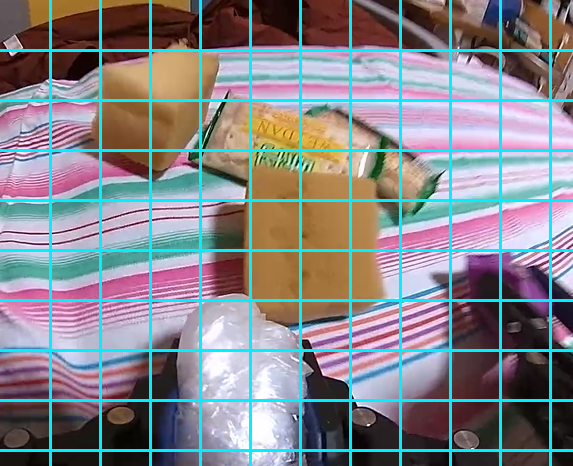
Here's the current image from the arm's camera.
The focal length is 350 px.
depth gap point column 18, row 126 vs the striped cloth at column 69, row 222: 0.042 m
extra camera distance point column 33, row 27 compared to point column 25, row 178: 0.352 m
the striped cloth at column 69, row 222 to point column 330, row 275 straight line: 0.138 m
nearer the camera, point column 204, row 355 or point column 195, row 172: Point column 204, row 355
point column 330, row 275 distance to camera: 0.138 m
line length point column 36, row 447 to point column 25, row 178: 0.184 m
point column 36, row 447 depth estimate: 0.053 m
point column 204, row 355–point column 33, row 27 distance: 0.845 m
